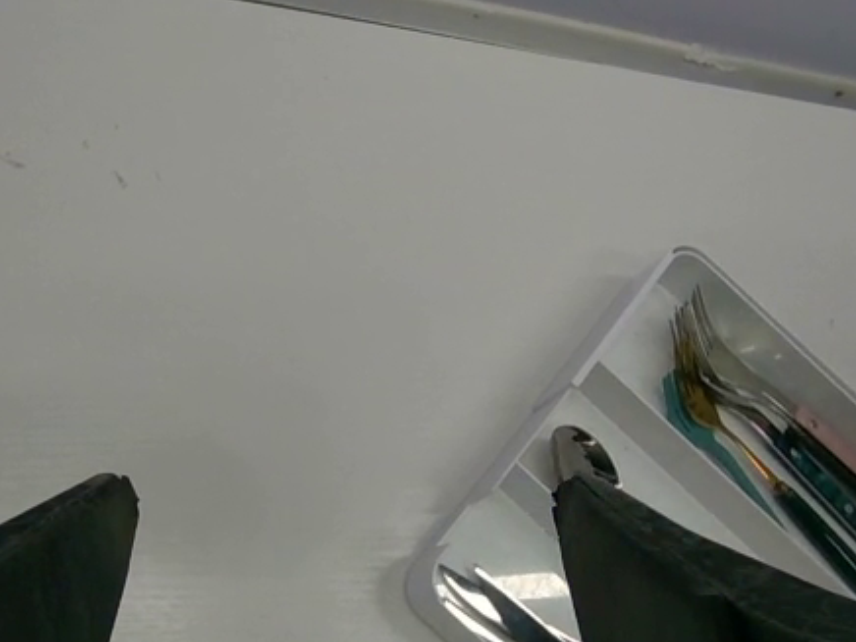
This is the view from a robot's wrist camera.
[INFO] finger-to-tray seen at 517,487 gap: 26.0 centimeters
